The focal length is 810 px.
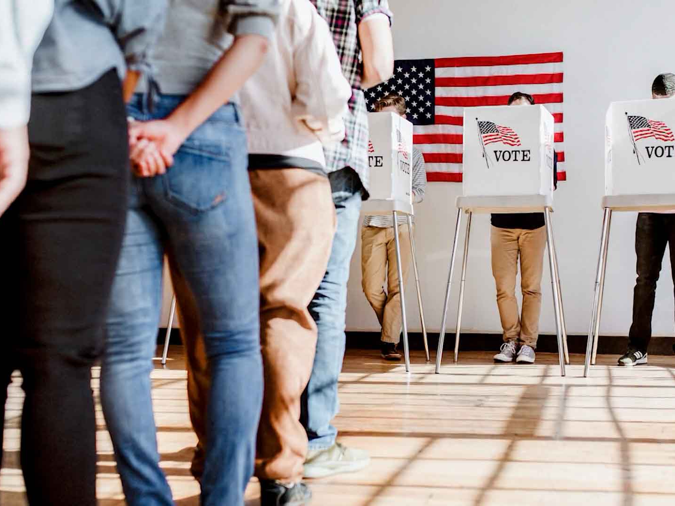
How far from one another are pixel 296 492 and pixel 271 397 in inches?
7.7

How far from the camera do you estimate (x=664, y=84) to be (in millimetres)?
4019

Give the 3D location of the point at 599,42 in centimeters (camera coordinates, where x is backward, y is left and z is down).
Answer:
(-523, -169, -136)

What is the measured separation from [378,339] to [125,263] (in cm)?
444

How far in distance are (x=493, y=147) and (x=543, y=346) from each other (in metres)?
2.02

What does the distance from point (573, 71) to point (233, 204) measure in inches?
183

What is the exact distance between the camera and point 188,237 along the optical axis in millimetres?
1062

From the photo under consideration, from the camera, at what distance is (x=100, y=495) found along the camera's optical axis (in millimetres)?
1612

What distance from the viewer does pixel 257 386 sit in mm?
1152

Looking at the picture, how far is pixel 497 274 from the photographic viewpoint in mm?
4740

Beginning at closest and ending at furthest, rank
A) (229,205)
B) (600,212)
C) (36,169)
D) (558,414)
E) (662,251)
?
(36,169), (229,205), (558,414), (662,251), (600,212)

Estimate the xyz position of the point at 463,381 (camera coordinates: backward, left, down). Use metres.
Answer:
(-3.49, -0.54, 0.55)

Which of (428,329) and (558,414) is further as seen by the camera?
(428,329)

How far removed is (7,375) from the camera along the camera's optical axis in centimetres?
87

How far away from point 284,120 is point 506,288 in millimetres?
3486

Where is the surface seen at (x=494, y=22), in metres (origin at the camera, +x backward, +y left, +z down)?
(-5.41, -1.05, -1.54)

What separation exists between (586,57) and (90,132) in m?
4.95

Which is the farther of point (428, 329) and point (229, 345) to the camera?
point (428, 329)

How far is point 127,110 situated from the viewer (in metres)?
1.05

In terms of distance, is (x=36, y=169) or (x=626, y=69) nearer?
(x=36, y=169)

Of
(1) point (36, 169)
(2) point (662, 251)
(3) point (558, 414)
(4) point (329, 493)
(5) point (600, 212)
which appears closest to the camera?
(1) point (36, 169)

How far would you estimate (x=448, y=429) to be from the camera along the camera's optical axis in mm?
2324

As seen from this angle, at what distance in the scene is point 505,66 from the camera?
537 cm
